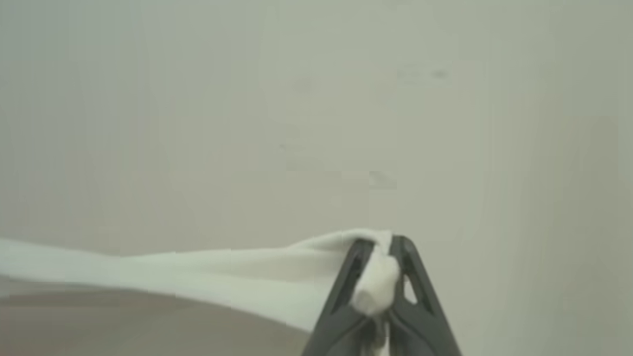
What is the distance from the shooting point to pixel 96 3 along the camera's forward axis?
40.4 centimetres

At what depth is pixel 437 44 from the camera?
1.312 ft

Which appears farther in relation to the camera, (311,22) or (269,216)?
(311,22)

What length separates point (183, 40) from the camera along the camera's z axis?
39.5 cm

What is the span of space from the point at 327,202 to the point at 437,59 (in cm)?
17.1

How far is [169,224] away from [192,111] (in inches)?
3.72

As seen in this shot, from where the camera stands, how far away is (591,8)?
16.95 inches

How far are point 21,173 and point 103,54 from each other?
0.372ft

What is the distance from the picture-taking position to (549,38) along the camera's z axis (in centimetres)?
41.5

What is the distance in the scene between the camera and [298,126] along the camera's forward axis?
1.231 feet

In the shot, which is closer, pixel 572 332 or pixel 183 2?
pixel 572 332

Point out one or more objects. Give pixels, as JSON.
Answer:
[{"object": "white sleeve", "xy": [104, 300]}]

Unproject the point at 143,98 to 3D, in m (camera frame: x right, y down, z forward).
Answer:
(-0.136, -0.062, 0.383)

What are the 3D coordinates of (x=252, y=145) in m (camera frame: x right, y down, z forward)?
(-0.050, -0.025, 0.370)

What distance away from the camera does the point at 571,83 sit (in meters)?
0.408

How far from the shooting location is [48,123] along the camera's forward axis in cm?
38.4

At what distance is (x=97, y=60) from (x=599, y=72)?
1.550 ft

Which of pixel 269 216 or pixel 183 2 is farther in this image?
pixel 183 2
